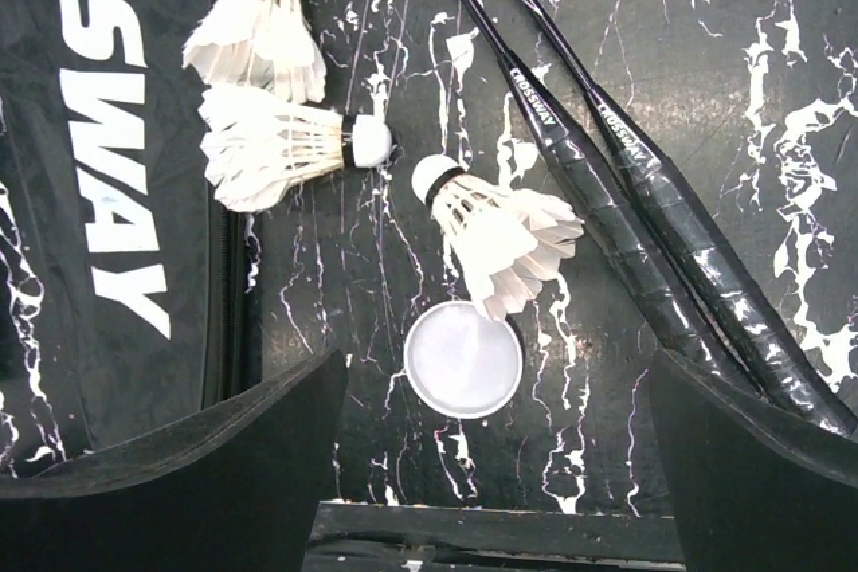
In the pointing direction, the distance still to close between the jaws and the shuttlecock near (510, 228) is 102 millimeters.
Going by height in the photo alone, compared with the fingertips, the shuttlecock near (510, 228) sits higher.
